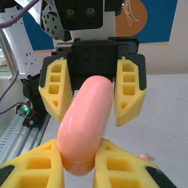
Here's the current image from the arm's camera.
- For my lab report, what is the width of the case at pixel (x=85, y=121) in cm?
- Roughly 2.2 cm.
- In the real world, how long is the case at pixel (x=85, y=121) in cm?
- My estimate is 5.7 cm.
